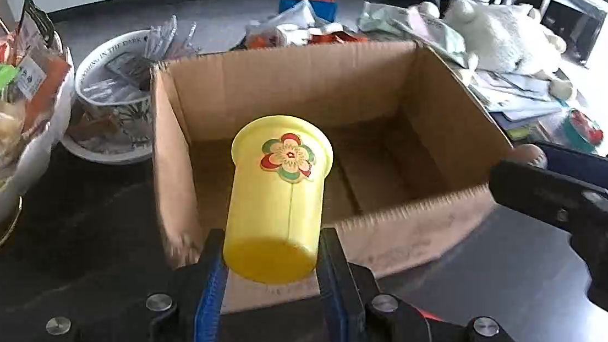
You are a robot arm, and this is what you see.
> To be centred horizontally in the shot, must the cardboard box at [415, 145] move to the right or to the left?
left
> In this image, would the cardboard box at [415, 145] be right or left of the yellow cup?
right
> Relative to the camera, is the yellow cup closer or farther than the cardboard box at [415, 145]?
closer
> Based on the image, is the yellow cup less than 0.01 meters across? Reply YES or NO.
NO
